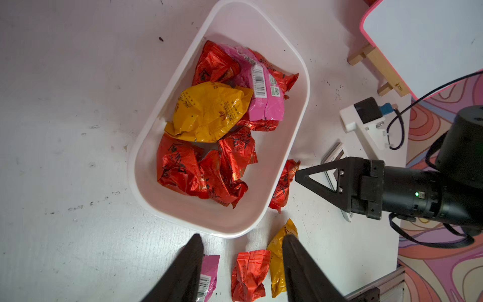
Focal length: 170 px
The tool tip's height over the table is 0.15m.
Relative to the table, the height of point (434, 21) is 0.12m.
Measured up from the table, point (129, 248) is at 0.00m.
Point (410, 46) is 0.09m above the table.
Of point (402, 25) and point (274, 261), point (274, 261) is lower.
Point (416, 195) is 0.16m above the table.
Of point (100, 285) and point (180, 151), point (180, 151) is higher.
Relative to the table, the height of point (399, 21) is 0.09m.
